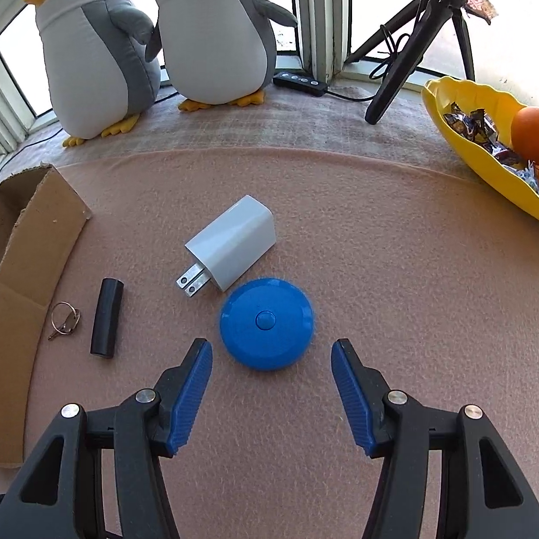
the round blue tape measure at pixel [265, 325] grip opening:
4.8 cm
the white charger plug at pixel [229, 246] range from camera:
13.6 cm
physical length of the white charger plug at pixel [229, 246]:
6.3 cm
estimated width of the white charger plug at pixel [229, 246]:
3.5 cm
